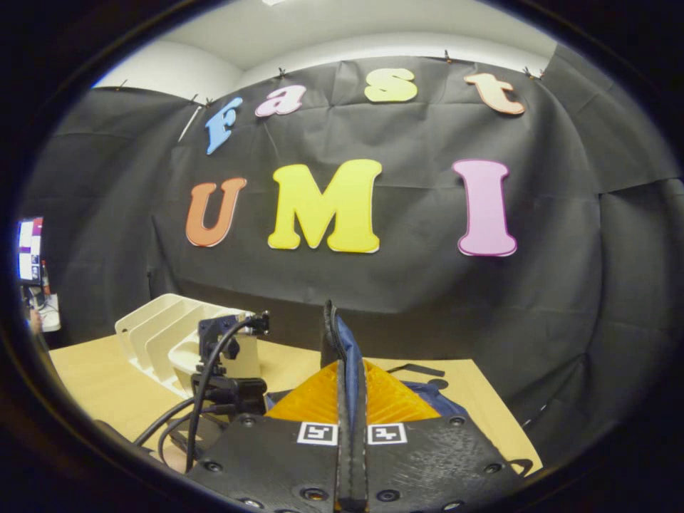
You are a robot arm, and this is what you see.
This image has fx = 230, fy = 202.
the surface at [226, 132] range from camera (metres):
0.854
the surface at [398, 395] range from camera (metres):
0.088
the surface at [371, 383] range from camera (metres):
0.103
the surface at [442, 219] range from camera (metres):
0.553
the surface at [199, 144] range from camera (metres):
0.908
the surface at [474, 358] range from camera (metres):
0.563
